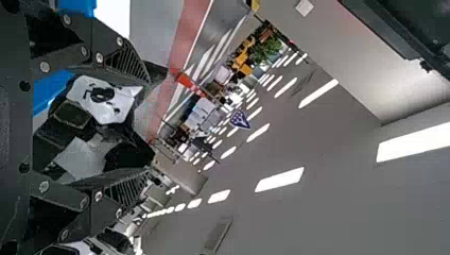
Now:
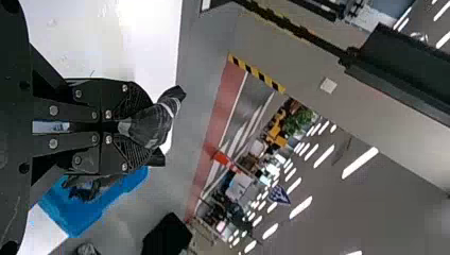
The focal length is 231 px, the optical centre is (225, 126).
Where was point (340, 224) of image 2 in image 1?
[290, 147]
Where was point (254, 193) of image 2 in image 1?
[216, 120]
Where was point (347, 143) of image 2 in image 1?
[309, 77]
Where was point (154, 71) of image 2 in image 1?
out of view
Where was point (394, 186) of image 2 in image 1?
[342, 116]
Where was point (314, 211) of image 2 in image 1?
[270, 137]
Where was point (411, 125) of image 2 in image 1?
[371, 58]
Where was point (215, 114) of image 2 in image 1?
[180, 32]
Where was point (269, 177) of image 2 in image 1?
[231, 106]
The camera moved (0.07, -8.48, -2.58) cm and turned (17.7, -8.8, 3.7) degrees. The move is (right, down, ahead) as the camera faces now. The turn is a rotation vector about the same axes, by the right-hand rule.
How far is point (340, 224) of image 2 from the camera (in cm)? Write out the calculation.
Match in image 1: (290, 147)
Lens distortion: small
Without the rotation = (290, 147) rotated by (-17.7, 8.8, -3.7) degrees = (342, 221)
Parallax in y = 221 - 224 = -3 px, too small to triangulate
Depth: about 369.2 cm
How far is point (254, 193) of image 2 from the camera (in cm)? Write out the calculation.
Match in image 1: (216, 120)
Lens distortion: small
Without the rotation = (216, 120) rotated by (-17.7, 8.8, -3.7) degrees = (254, 193)
Parallax in x = 254 - 254 = 0 px, too small to triangulate
Depth: about 941.5 cm
